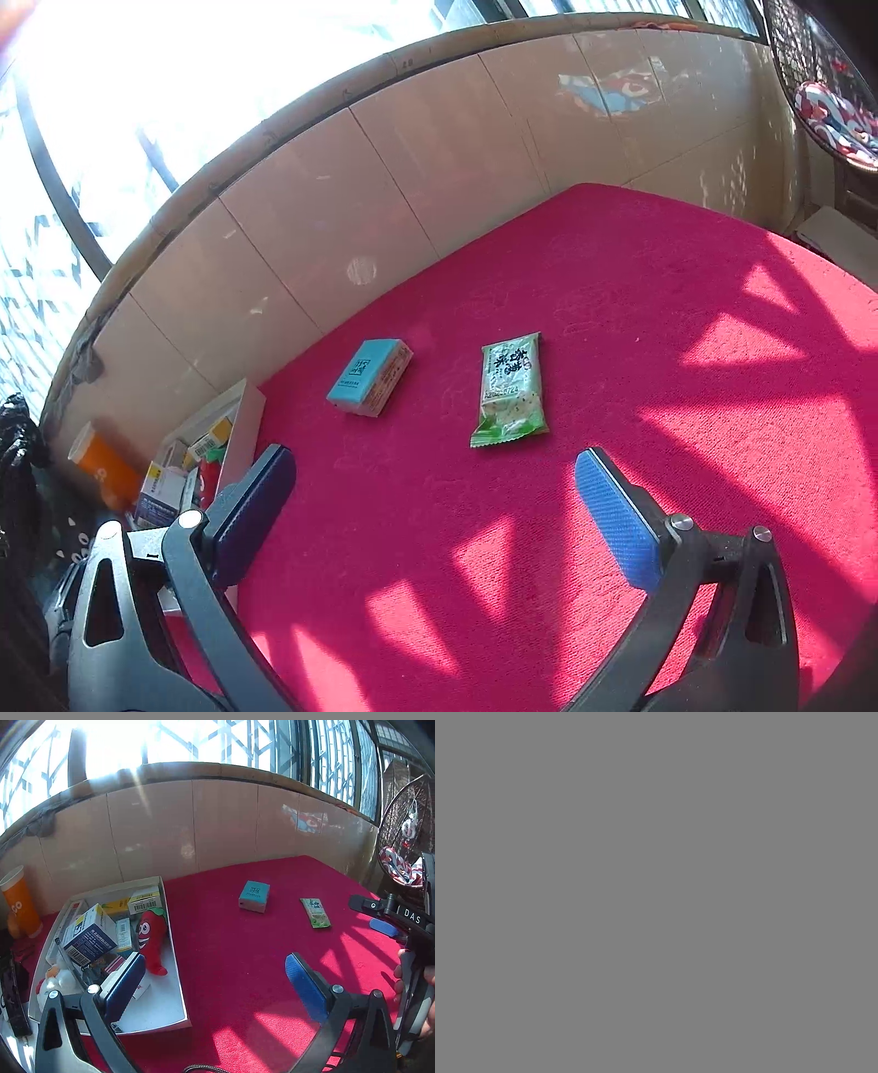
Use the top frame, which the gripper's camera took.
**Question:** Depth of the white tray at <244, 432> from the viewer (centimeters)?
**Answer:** 34.1

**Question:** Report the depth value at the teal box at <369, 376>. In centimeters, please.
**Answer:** 28.4

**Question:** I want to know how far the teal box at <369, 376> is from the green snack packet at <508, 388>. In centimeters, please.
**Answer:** 12.1

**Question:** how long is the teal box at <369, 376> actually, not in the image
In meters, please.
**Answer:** 0.077

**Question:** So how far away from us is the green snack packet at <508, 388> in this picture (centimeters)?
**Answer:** 22.5

